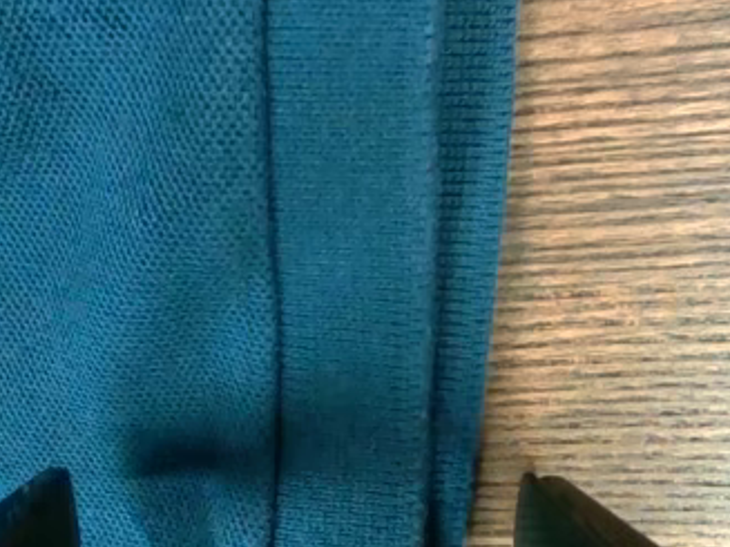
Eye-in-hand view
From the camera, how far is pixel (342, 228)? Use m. 0.091 metres
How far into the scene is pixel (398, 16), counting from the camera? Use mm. 83 millimetres
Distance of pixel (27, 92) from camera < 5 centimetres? no
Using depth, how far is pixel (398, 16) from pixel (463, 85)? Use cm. 1.1 centimetres
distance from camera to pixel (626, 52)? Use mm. 87 millimetres
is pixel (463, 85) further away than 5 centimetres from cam yes
